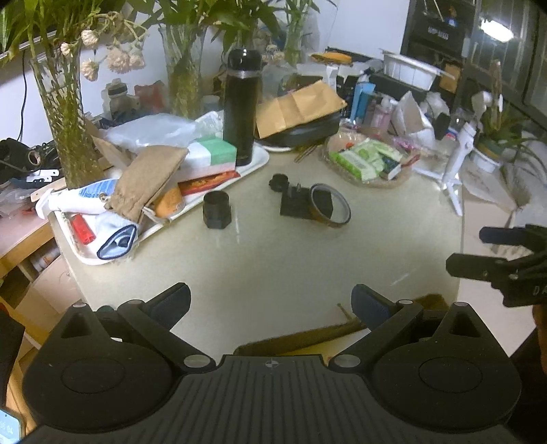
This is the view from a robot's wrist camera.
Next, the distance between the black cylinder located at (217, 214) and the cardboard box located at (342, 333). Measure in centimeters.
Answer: 24.3 centimeters
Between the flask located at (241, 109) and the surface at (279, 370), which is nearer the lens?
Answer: the surface at (279, 370)
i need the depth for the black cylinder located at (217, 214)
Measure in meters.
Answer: 0.370 meters
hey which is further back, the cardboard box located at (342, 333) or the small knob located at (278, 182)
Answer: the small knob
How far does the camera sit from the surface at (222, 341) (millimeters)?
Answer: 265 millimeters
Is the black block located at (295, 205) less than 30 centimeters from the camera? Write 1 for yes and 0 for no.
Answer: 0
